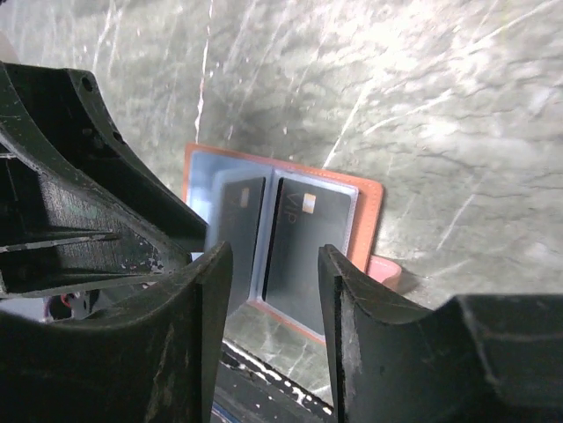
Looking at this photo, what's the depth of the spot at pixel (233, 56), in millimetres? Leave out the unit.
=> 240
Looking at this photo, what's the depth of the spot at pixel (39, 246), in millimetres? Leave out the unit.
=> 148
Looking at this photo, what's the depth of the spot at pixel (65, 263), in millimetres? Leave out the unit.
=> 159
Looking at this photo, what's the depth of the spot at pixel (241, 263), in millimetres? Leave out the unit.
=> 223
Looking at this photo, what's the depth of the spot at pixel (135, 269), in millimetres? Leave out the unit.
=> 157
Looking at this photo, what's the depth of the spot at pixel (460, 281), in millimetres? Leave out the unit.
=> 167
